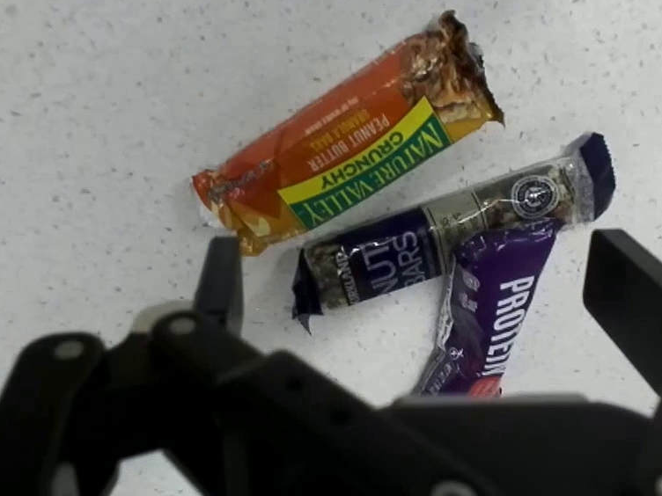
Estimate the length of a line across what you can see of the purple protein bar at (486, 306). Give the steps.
Real size ≈ 3.5 cm
Endpoints: (449, 292), (523, 321)
Apparent size = √((523 − 449)² + (321 − 292)²) = 79 px
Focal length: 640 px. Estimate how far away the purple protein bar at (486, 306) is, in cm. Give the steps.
Distance from the camera = focal length × real size ÷ apparent size = 640 × 3.5 ÷ 79 = 28.4 cm
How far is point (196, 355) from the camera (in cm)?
10.4
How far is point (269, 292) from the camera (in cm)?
30.2
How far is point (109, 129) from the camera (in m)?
0.251
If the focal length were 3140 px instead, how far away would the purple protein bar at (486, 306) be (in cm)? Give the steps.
Distance from the camera = focal length × real size ÷ apparent size = 3140 × 3.5 ÷ 79 = 139.1 cm
